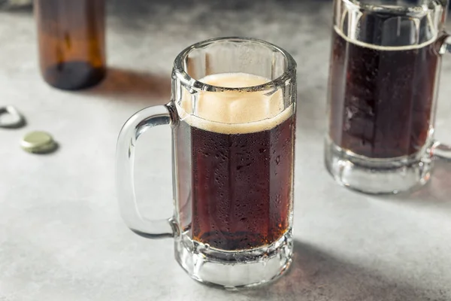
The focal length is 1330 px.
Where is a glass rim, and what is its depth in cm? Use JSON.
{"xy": [213, 88], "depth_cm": 87.5}
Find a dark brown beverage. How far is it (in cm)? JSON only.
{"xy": [237, 175], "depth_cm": 89.5}
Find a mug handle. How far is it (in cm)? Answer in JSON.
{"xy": [128, 171], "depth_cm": 92.2}
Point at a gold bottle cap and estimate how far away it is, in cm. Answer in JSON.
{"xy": [38, 142], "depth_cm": 110.7}
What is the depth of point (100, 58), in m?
1.22
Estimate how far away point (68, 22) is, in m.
1.18
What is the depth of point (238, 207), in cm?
90.6
